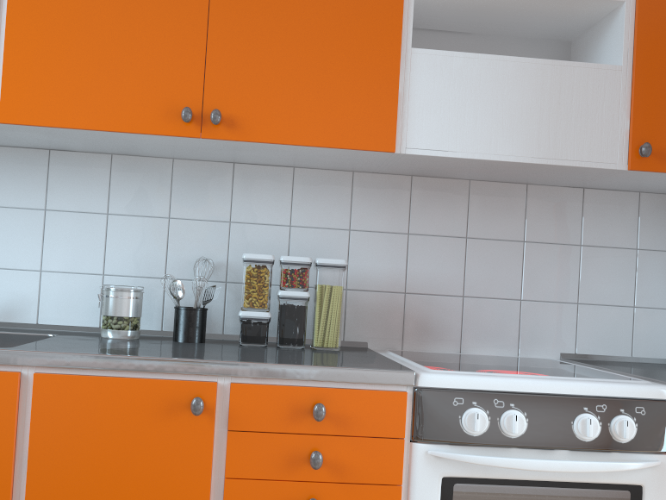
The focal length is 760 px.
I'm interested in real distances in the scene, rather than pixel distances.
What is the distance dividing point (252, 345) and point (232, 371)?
465 millimetres

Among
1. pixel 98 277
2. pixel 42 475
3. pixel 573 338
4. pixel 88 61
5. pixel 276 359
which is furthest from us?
pixel 573 338

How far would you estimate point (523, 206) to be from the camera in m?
2.47

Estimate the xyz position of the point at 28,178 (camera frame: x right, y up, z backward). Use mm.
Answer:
(-927, 216, -2290)

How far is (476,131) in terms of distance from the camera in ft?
6.89

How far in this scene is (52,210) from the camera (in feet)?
7.53

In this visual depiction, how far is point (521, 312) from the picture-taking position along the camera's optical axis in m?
2.45

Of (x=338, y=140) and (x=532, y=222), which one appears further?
(x=532, y=222)

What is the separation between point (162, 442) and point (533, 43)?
1.72 metres

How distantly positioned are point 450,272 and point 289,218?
0.54 metres

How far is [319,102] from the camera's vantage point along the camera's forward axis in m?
2.04

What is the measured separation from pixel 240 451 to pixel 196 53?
1.03 meters

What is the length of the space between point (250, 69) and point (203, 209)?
1.68ft

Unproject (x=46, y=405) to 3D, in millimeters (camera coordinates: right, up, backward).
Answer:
(-621, -337, -1623)

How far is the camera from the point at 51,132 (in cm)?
203

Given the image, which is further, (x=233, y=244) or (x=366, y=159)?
(x=233, y=244)

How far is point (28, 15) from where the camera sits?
196 centimetres

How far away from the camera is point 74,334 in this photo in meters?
2.18

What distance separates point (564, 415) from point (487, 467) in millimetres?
213

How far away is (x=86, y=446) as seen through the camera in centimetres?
163

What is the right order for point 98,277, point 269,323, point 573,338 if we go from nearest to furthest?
1. point 269,323
2. point 98,277
3. point 573,338

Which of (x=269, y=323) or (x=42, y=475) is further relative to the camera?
(x=269, y=323)

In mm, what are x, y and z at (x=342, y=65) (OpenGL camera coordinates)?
(24, 492, -2053)
